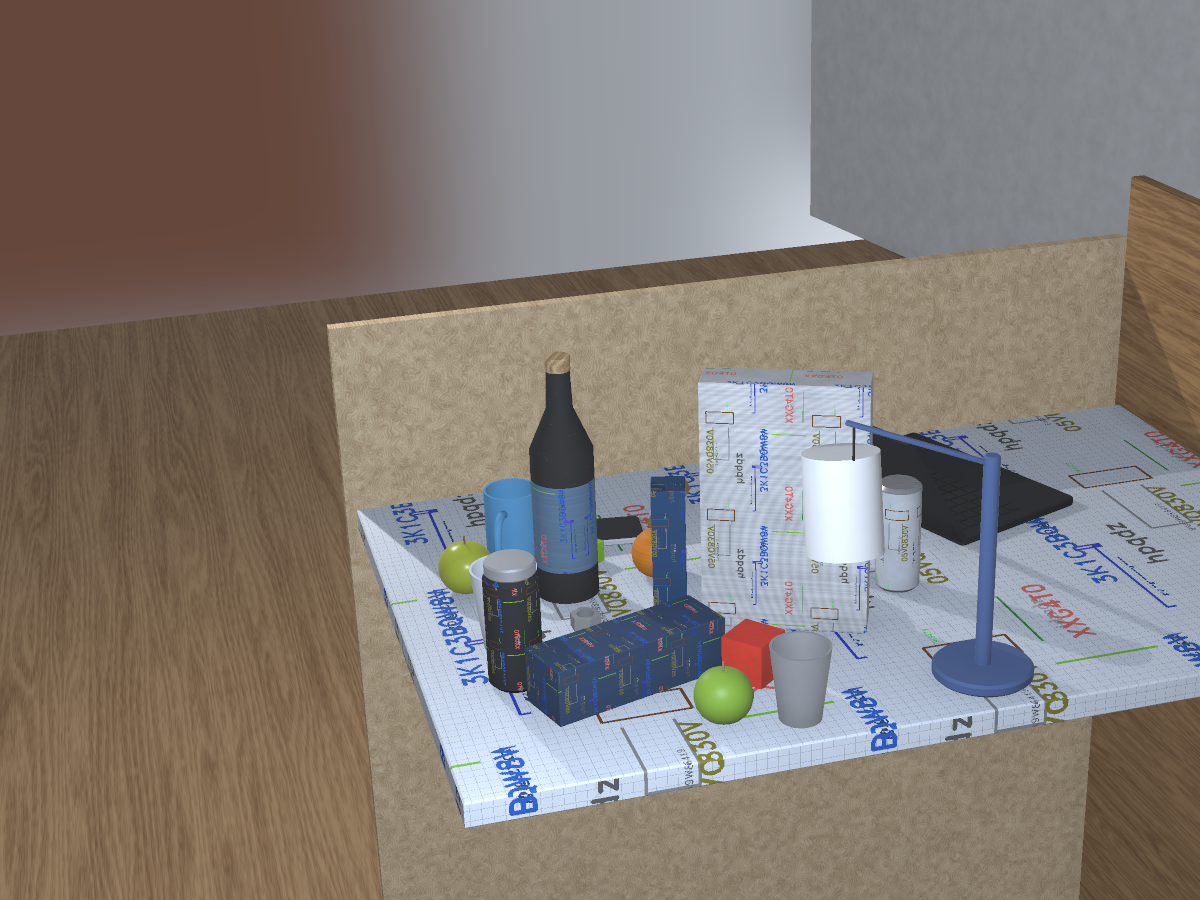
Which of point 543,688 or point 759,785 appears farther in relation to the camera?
point 759,785

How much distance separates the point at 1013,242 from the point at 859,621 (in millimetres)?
4275

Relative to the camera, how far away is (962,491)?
245.7 centimetres

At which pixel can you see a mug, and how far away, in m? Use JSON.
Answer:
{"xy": [509, 515], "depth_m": 2.275}

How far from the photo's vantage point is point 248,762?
12.193 feet

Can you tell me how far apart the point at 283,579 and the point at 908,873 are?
1.96 meters

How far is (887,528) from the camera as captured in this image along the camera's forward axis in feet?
7.18

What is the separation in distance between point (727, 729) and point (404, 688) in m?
0.84

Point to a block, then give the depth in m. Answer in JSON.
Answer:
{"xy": [750, 650], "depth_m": 2.009}

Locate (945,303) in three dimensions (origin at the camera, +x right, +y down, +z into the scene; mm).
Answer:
(497, -211, 2676)

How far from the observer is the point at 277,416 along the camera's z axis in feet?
18.09

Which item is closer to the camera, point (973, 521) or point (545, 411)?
point (545, 411)

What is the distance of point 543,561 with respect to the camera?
2215mm

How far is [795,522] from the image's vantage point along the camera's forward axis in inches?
82.32

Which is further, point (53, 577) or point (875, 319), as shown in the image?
point (53, 577)

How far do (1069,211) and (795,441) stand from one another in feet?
13.39

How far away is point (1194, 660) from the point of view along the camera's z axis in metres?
2.04

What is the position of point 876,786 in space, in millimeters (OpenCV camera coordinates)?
(439, 535, 2956)

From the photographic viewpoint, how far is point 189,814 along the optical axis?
355.0cm
